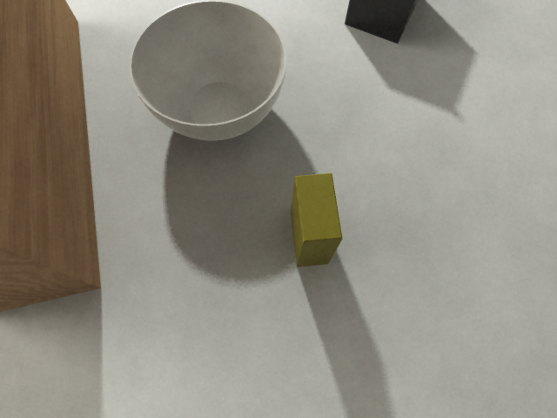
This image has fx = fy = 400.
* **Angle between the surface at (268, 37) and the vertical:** 9 deg
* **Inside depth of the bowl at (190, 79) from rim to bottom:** 56 mm
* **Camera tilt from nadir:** 21 deg
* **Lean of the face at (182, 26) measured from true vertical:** 13 deg
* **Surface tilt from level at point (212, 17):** 80 deg
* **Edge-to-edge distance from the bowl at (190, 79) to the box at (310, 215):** 56 mm
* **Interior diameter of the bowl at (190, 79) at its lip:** 106 mm
